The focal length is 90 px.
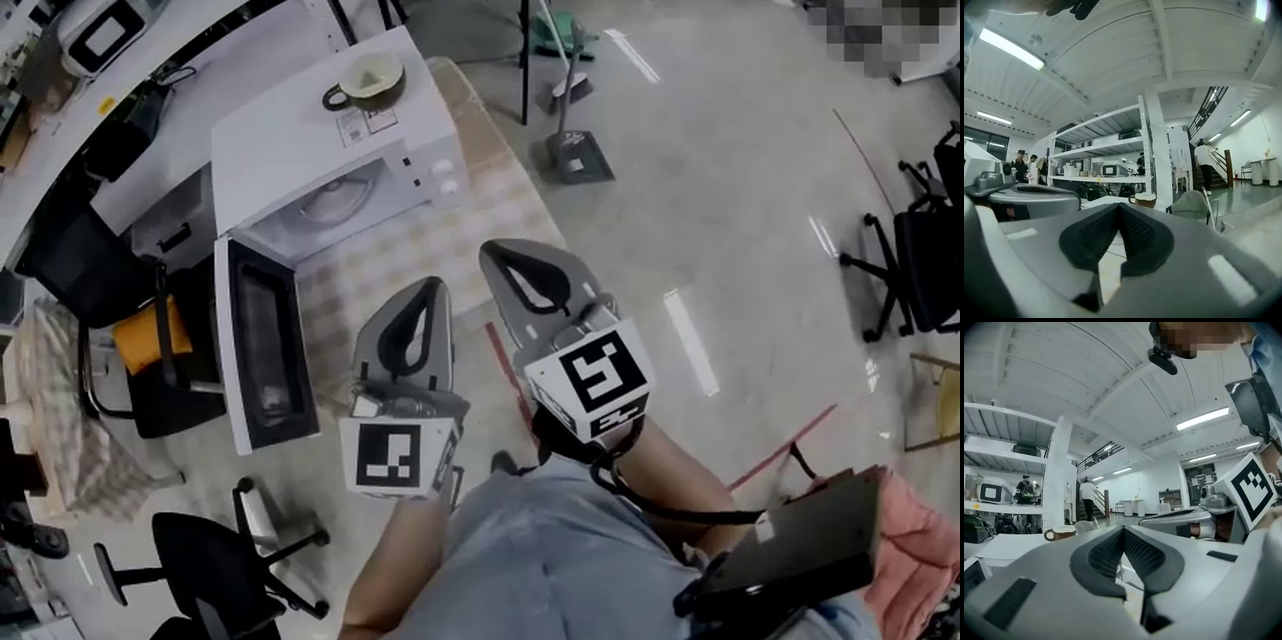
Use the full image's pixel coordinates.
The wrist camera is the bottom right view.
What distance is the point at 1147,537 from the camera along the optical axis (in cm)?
7.3

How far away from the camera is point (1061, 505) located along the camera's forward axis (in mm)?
1056

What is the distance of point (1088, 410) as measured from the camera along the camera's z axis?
5.299 feet

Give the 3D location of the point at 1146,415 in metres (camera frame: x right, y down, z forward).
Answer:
(0.533, -1.501, 1.860)

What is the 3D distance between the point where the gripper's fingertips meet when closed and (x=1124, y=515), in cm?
449.9

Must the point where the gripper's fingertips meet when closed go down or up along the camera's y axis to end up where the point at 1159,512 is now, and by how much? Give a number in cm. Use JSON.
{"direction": "down", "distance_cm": 108.2}

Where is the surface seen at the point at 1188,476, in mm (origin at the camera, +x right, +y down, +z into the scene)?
(4014, -291, 5139)

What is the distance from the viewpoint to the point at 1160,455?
388.5 cm

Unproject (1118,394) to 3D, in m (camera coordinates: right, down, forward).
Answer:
(-0.073, -1.401, 1.195)

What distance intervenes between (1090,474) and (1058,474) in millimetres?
4381

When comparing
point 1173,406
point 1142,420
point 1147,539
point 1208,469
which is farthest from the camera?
point 1208,469

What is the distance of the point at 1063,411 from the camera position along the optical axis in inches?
50.55

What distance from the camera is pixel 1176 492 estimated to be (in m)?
3.255

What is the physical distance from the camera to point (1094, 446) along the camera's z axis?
4803 mm

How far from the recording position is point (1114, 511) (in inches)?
193.50

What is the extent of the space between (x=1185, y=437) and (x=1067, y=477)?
14.103 feet

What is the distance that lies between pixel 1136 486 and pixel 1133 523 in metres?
1.888

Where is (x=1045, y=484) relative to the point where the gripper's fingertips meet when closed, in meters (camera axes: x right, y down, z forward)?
(-0.644, -0.021, 0.534)

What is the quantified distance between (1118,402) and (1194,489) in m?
5.891

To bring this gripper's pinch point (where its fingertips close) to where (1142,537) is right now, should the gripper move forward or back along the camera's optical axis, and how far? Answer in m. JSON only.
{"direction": "back", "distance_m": 0.036}

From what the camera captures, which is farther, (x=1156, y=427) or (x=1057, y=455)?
(x=1156, y=427)

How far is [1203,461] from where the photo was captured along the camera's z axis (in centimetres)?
424.9

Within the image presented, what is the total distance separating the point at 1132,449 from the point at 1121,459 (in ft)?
4.202

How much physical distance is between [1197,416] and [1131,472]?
11.789ft

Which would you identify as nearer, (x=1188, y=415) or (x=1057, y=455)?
(x=1057, y=455)

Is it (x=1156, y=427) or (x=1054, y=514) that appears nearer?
(x=1054, y=514)

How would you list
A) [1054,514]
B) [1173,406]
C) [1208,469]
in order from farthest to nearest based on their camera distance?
[1208,469] > [1173,406] > [1054,514]
